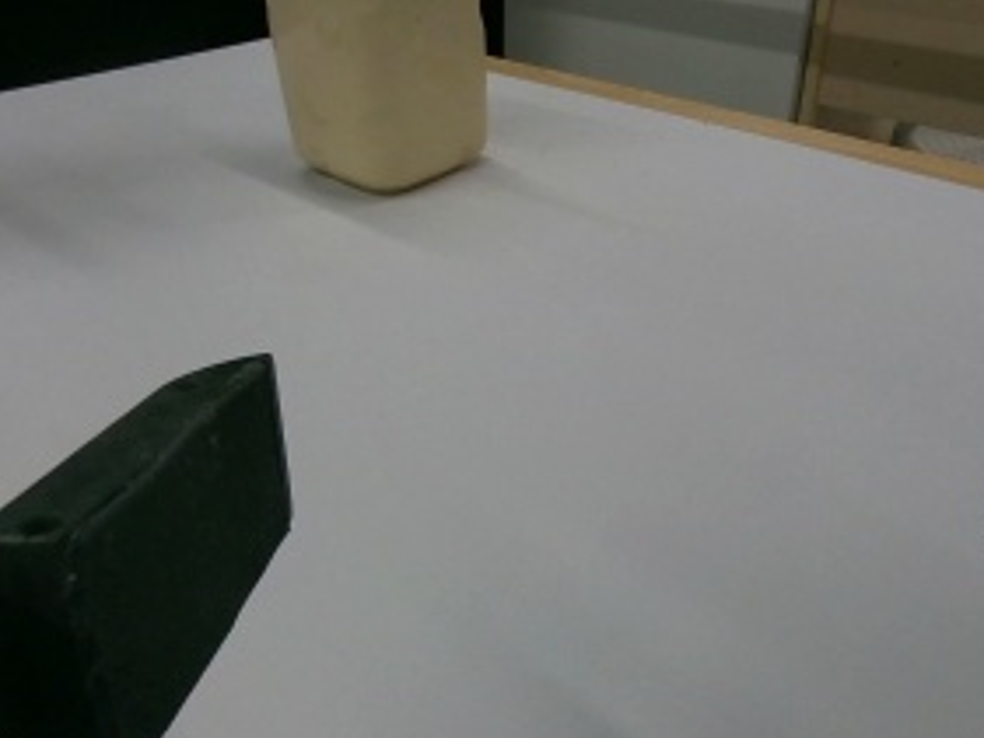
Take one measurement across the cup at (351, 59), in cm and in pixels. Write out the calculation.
Real span ≈ 9.6 cm
Edge pixels: (278, 66), (480, 49)
Span in pixels = sqrt((480 - 278)^2 + (66 - 49)^2) = 203 px
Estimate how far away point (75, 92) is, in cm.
51.6
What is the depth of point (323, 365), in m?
0.253
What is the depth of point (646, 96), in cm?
55.0
